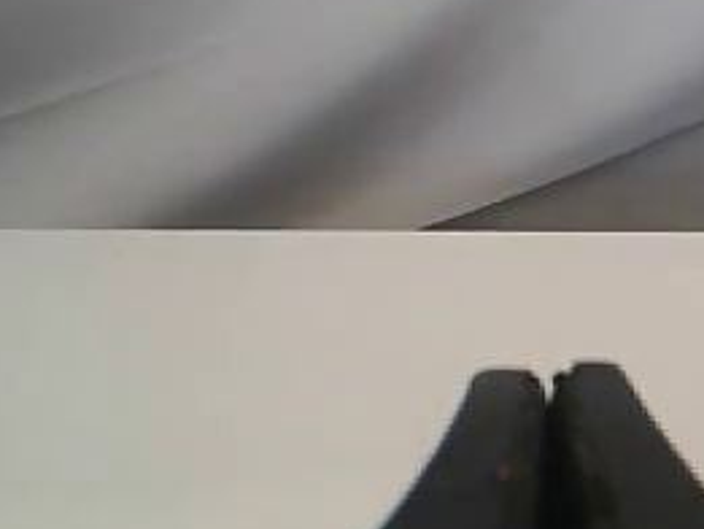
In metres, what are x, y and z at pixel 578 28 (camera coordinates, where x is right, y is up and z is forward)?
(0.158, 0.166, 0.916)

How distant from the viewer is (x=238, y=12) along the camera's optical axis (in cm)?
93.3

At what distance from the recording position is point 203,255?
0.70m

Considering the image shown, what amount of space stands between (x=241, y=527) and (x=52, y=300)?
0.700 ft

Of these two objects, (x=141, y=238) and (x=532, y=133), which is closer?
(x=141, y=238)

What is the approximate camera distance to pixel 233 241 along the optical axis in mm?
717

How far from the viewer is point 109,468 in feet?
1.77

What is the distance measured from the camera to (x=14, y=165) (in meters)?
1.01

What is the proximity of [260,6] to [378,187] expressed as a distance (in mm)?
158

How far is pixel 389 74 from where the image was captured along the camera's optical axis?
37.12 inches

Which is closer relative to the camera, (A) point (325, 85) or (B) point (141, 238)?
(B) point (141, 238)

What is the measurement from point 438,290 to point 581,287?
0.231 feet

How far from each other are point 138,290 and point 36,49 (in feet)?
1.15

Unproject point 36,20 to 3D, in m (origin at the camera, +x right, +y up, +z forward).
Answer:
(-0.216, 0.170, 0.951)

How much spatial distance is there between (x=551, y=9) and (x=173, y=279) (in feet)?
1.22

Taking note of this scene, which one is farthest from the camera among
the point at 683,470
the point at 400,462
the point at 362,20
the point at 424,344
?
the point at 362,20

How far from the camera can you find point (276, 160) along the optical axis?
3.212 ft

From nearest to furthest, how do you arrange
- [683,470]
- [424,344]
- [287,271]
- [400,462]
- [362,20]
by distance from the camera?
1. [683,470]
2. [400,462]
3. [424,344]
4. [287,271]
5. [362,20]

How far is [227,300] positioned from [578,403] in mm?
556

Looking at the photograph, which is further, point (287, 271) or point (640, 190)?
point (640, 190)

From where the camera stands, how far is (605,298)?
63.7 cm

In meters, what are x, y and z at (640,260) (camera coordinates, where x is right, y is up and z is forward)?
(0.148, 0.001, 0.671)

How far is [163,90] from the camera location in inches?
38.00
